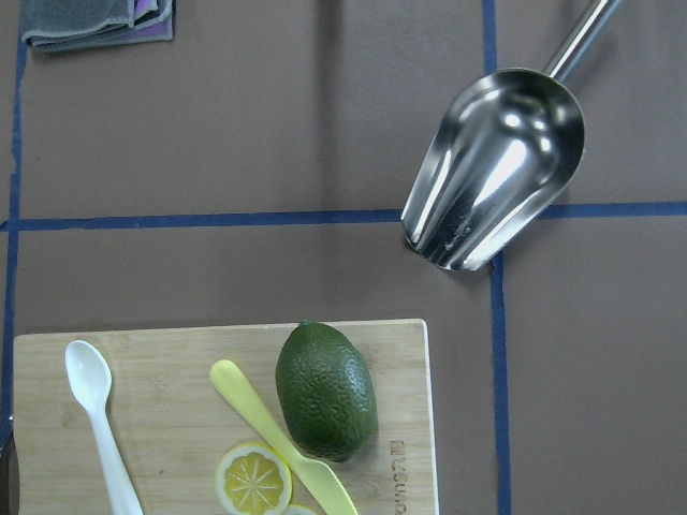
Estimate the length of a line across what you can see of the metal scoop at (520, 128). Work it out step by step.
True size ≈ 9.5 cm
Edge pixels: (456, 96), (580, 158)
Apparent size = √((580 - 456)² + (158 - 96)²) = 139 px
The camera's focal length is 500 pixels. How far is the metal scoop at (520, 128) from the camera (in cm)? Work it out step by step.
Depth = focal length · true size / apparent size = 500 · 9.5 / 139 = 34.2 cm
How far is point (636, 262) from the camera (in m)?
0.367
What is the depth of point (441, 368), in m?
0.376
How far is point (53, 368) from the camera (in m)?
0.395
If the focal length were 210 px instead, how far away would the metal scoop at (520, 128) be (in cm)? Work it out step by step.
Depth = focal length · true size / apparent size = 210 · 9.5 / 139 = 14.4 cm
